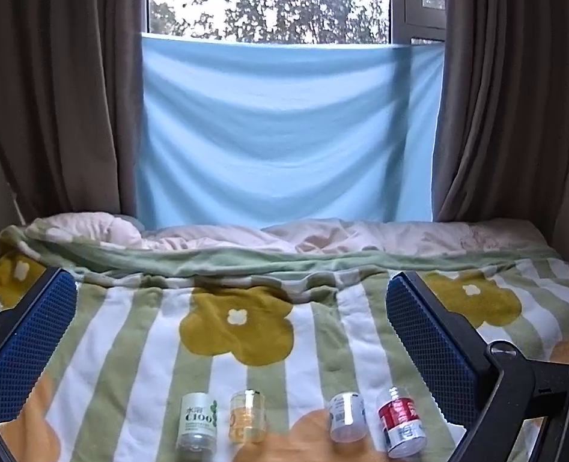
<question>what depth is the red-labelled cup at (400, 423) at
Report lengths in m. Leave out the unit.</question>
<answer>0.474</answer>
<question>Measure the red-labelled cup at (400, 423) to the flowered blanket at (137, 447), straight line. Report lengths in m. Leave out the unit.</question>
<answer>0.376</answer>
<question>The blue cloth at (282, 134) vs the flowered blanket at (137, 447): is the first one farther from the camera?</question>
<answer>yes</answer>
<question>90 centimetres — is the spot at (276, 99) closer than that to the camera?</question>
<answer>no</answer>
